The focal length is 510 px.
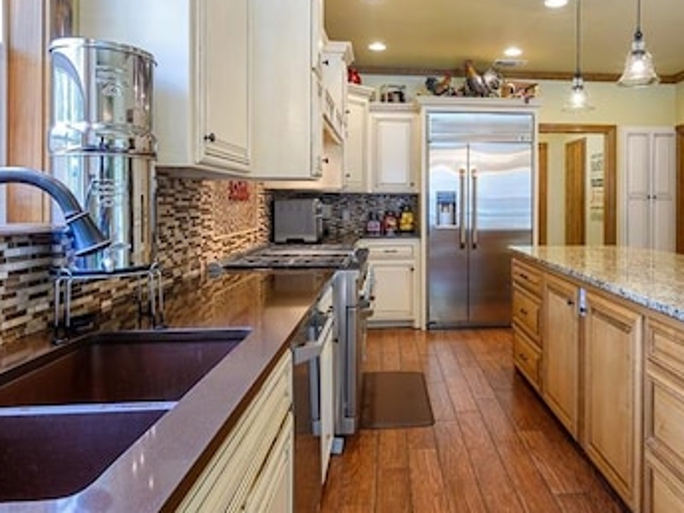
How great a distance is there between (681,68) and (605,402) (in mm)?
4641

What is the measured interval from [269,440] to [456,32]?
3842mm

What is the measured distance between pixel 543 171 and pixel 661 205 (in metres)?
1.93

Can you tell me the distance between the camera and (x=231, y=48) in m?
1.97

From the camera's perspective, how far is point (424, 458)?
2.47 m

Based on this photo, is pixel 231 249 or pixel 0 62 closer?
pixel 0 62

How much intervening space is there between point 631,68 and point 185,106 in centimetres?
230

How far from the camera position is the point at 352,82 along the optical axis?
16.0ft

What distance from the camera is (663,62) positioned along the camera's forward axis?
4.62 m

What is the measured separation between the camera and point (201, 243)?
2.61 meters

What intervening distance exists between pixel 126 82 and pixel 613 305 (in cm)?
179

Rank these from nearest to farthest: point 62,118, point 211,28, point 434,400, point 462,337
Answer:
point 62,118 < point 211,28 < point 434,400 < point 462,337

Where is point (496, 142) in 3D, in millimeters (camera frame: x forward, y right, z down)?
(4470, 1456, -1069)

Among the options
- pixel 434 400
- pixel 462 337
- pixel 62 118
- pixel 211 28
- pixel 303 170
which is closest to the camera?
pixel 62 118

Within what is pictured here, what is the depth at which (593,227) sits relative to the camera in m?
5.77

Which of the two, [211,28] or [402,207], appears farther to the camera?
[402,207]

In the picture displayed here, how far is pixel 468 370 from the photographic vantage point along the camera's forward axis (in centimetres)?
362

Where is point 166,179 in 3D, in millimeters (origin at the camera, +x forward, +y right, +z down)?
(2191, -681, -322)

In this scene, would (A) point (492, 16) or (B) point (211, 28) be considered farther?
(A) point (492, 16)

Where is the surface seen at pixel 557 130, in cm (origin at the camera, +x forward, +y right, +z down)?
(511, 238, -138)

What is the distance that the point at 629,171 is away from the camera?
16.9 feet

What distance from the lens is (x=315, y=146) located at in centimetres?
247

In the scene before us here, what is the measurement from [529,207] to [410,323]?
1582 mm
